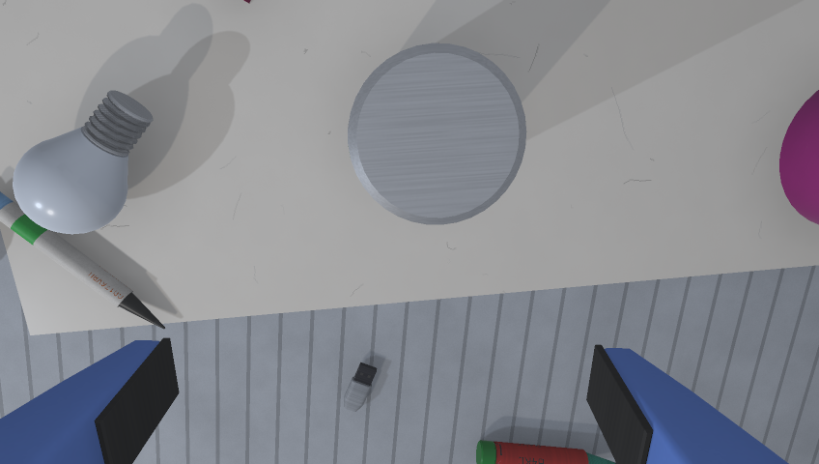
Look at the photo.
EE-frame delta to the bulb at (82, 169) = 16.6 centimetres to the left, 0.6 centimetres up, 16.5 centimetres forward
measured fingertip distance to the marker at (72, 260) = 28.2 centimetres
the surface at (152, 228) left/right of gripper = left
